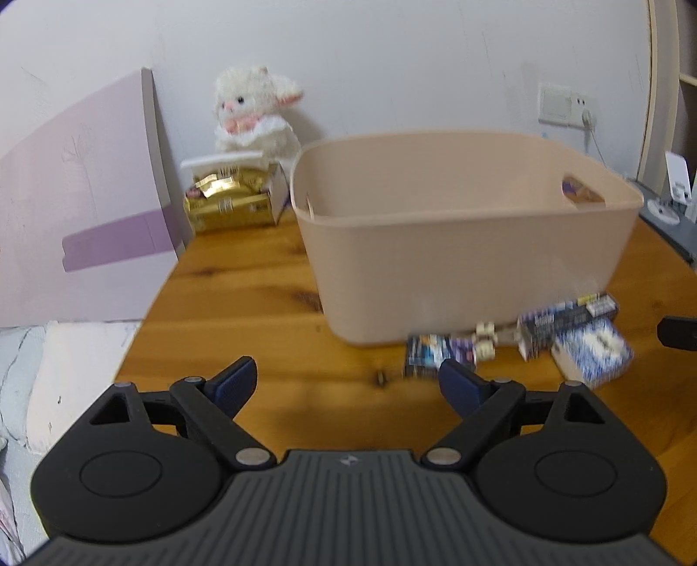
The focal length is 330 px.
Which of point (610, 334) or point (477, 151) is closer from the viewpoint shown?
point (610, 334)

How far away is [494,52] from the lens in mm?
472

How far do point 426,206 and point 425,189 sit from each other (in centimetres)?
2.3

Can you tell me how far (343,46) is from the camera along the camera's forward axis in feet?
1.561

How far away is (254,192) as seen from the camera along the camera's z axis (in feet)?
1.370

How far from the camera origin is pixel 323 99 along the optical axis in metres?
0.541

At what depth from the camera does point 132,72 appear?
42.4cm

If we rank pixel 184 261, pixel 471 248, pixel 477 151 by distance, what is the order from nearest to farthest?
pixel 471 248 < pixel 477 151 < pixel 184 261

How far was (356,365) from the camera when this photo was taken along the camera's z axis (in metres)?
0.245

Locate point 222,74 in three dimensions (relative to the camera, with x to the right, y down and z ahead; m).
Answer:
(-0.209, -0.346, 0.427)

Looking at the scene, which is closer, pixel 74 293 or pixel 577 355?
pixel 577 355

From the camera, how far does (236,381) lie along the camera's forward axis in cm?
12.3

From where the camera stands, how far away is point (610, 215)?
0.562 feet

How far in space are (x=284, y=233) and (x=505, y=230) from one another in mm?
304

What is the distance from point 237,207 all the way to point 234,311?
17.6cm

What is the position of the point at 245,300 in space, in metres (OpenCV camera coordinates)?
(-0.104, 0.016, 0.318)

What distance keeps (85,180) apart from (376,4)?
683mm

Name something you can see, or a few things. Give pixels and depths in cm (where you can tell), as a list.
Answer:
- pink board (79, 218): 53.9 cm
- blue-white pack (593, 348): 19.5 cm
- small dark blue packet (436, 353)
- white plush lamb (253, 118): 45.5 cm
- dark long box (566, 320): 22.0 cm
- beige plastic basket (462, 257): 18.6 cm
